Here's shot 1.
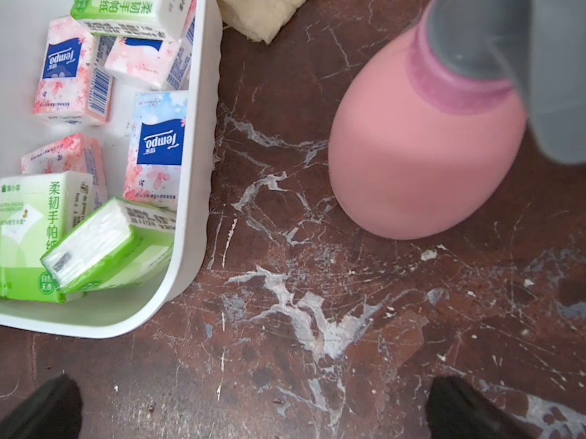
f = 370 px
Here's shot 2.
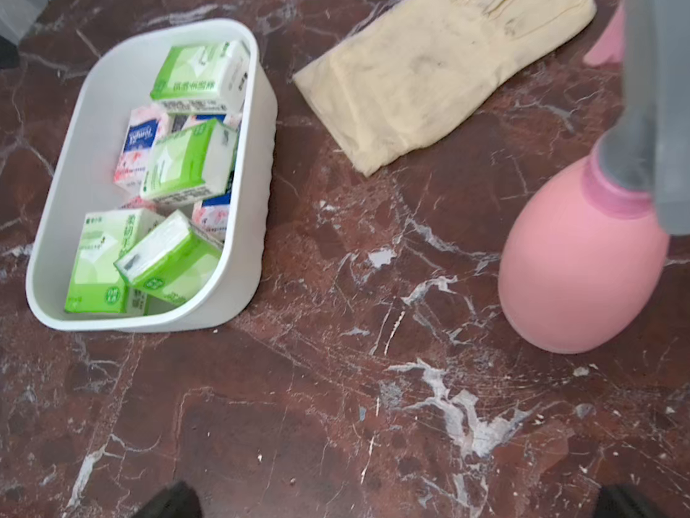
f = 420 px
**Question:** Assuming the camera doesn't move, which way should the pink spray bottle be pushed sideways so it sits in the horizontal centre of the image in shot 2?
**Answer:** left

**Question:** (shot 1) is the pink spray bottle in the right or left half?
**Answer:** right

